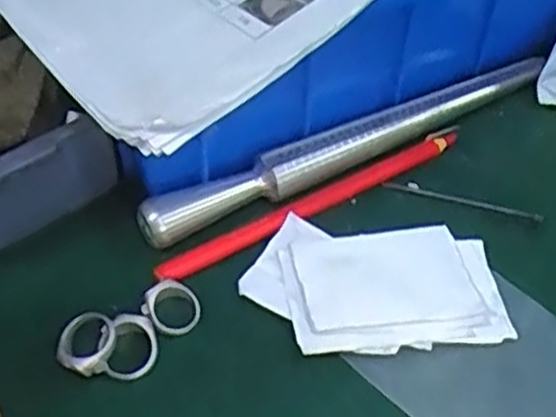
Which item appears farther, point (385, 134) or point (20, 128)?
point (385, 134)

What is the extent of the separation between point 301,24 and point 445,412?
0.515ft

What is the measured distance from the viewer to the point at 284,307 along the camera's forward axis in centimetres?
30.4

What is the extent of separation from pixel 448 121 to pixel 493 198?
1.85 inches

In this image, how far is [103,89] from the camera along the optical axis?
0.884 feet

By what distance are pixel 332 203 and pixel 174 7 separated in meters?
0.115

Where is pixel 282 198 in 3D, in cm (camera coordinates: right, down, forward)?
(0.2, -0.5, 34.4)

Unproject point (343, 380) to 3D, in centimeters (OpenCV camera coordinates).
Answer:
(2.5, 6.6, 28.6)

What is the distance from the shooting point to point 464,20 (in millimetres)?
368

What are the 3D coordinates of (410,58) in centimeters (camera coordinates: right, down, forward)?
(6.4, -7.3, 36.4)

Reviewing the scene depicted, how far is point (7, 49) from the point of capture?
0.323 meters

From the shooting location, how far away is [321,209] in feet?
1.135

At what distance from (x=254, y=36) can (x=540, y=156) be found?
0.579 feet

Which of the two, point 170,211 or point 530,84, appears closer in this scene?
point 170,211

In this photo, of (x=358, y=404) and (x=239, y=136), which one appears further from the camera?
(x=239, y=136)

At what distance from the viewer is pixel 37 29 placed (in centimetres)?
29.3

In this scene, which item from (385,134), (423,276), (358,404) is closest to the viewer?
(358,404)

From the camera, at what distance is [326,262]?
1.046 ft

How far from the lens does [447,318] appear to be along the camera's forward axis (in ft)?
1.003

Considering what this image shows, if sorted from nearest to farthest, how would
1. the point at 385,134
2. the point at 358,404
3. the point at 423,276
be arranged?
the point at 358,404 → the point at 423,276 → the point at 385,134

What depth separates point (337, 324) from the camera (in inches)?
11.67

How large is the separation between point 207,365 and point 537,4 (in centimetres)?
25.1

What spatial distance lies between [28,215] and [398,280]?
164 mm
